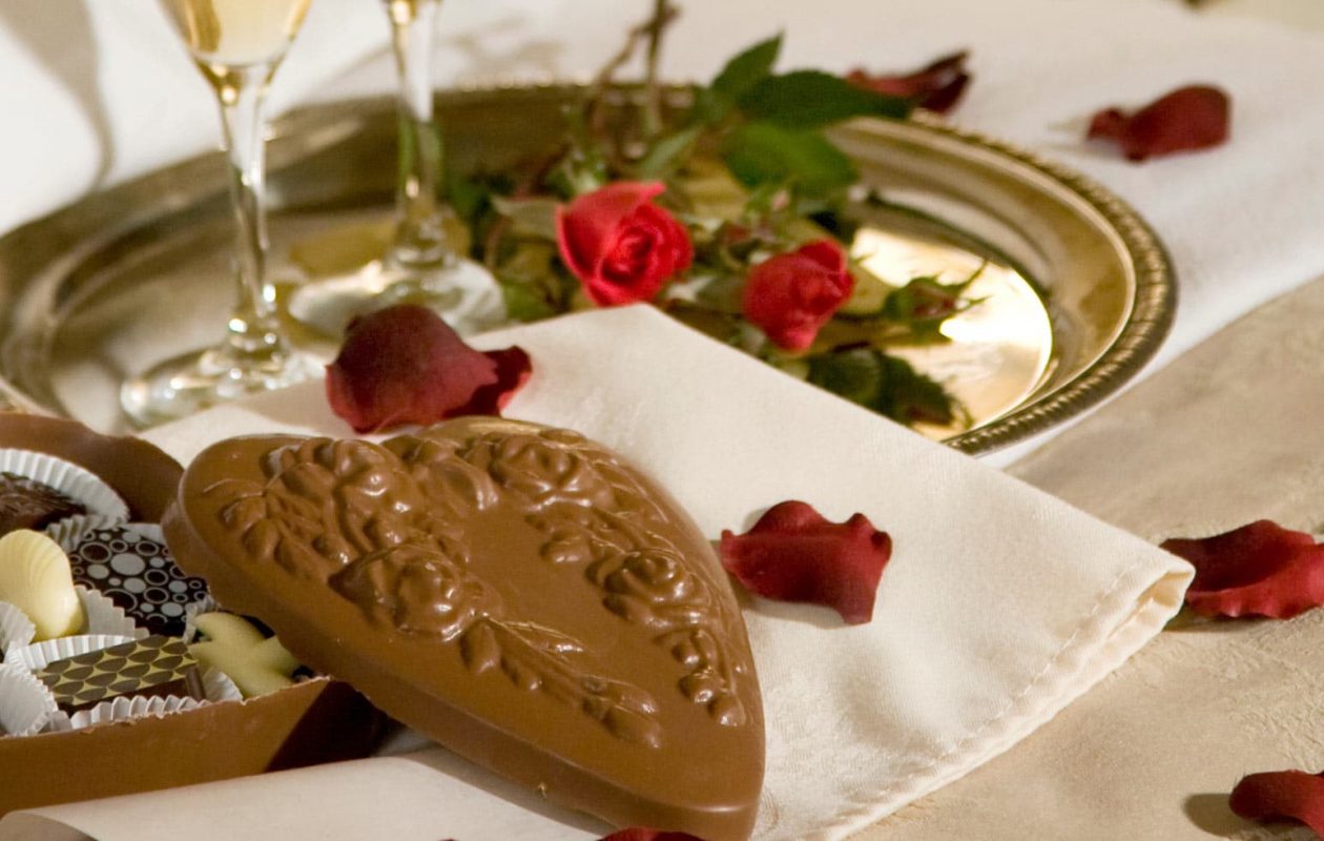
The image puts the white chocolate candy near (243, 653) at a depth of 19 inches.
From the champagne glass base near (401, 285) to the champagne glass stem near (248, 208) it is 3 inches.
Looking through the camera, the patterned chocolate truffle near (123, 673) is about 19 inches away.
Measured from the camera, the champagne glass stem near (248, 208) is 26 inches away.
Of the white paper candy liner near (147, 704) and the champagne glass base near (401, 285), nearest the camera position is the white paper candy liner.
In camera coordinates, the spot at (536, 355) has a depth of 25 inches.
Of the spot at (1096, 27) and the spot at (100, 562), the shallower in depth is the spot at (100, 562).
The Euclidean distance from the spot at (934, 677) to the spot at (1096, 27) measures 20 inches.
